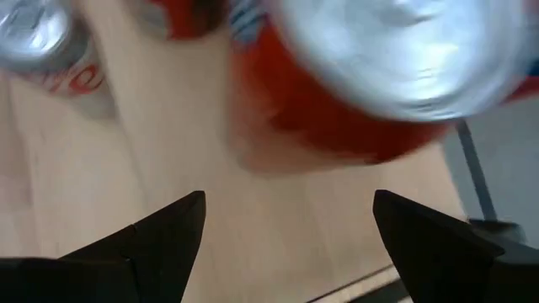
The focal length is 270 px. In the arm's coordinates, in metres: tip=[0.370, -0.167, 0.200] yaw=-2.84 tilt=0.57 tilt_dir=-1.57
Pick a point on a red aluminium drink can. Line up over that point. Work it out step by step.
Red aluminium drink can: at (180, 19)
Where the gripper would land: (268, 200)
Error right in the picture ~ -0.051 m
Error up in the picture ~ 0.089 m
Picture right, in the arm's axes = (cos(yaw), sin(yaw)) = (cos(-2.84), sin(-2.84)) = (-0.955, -0.297)
Picture up, in the arm's axes = (-sin(yaw), cos(yaw)) = (0.297, -0.955)
Move = error right * picture right + error up * picture up = -0.051 * (-0.955, -0.297) + 0.089 * (0.297, -0.955) = (0.075, -0.070) m
Goal = tip + move = (0.370, -0.167) + (0.075, -0.070) = (0.445, -0.237) m
Distance to move = sqrt(0.075**2 + (-0.070)**2) = 0.103 m
Already lined up (within 0.02 m)? 0.103 >= 0.02, so no
